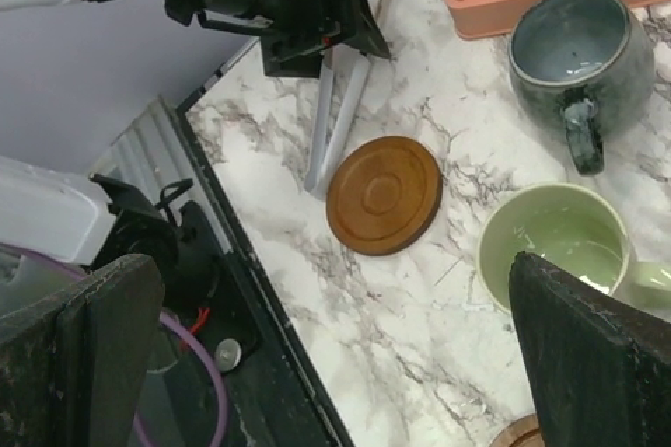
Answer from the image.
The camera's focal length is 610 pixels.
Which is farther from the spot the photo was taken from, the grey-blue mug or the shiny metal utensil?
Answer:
The shiny metal utensil is deeper.
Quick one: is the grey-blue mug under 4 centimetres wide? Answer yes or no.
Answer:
no
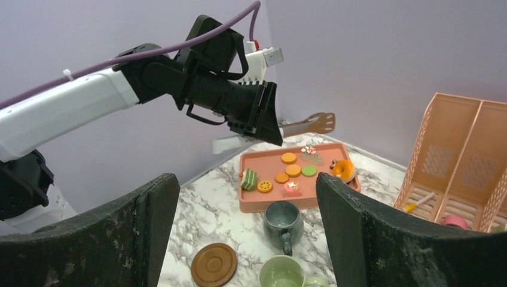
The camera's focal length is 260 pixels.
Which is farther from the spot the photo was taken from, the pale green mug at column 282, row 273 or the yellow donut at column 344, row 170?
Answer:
The yellow donut is deeper.
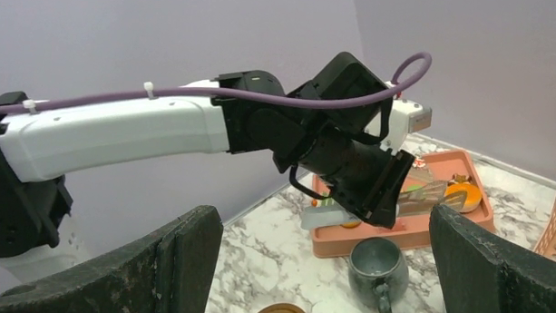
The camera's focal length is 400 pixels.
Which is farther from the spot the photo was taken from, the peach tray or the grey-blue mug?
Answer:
The peach tray is deeper.
